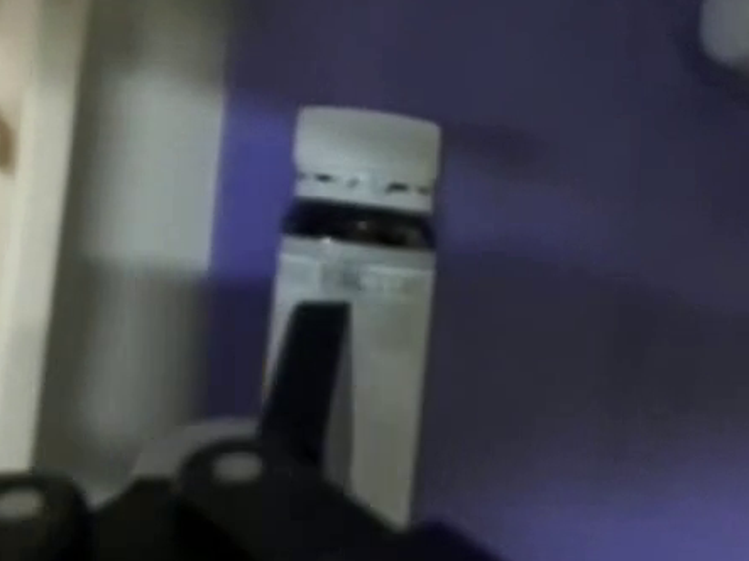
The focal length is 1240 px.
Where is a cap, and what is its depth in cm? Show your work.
Location: (364, 152)
Edges: (295, 148), (439, 168)
Span in pixels = sqrt((439 - 295)**2 + (168 - 148)**2) = 145 px
Actual span ~ 2.2 cm
Distance = focal length * actual span / span in pixels = 1240 * 2.2 / 145 = 18.8 cm
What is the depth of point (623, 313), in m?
0.23
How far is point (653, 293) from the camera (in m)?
0.23
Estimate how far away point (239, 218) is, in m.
0.20
